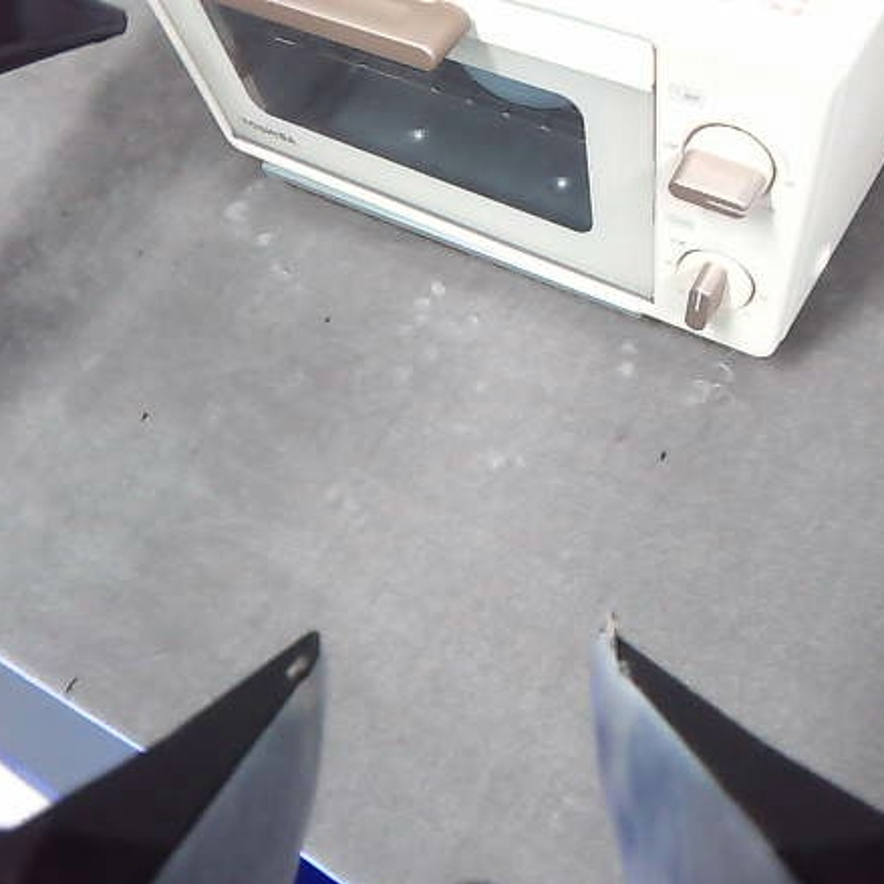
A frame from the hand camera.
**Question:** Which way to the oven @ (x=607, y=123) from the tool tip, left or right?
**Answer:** Right

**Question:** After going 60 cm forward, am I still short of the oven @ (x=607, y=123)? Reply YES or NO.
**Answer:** NO

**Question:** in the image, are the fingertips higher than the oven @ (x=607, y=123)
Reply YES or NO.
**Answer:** NO

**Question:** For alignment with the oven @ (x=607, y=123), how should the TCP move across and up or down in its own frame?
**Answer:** 6.1 cm to the right and 7.4 cm up

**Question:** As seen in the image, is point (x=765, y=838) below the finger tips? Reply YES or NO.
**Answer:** YES

